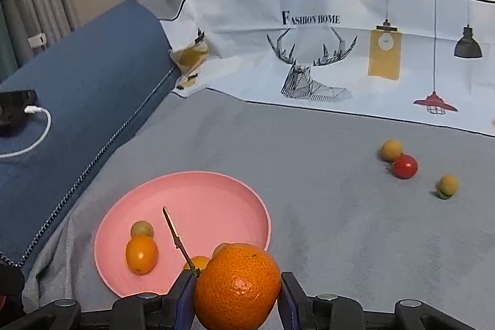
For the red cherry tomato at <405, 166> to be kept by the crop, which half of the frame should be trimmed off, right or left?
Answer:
left
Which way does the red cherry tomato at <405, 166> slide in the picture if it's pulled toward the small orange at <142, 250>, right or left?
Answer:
left
